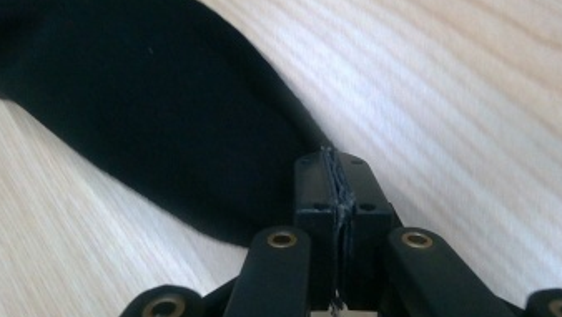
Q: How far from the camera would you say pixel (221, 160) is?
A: 11.3cm
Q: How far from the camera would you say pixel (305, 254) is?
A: 6.8cm
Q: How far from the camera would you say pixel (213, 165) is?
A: 11.3cm
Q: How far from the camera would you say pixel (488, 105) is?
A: 12.1cm
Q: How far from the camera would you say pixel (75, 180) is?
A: 13.7cm
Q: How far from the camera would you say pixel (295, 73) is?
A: 13.8cm
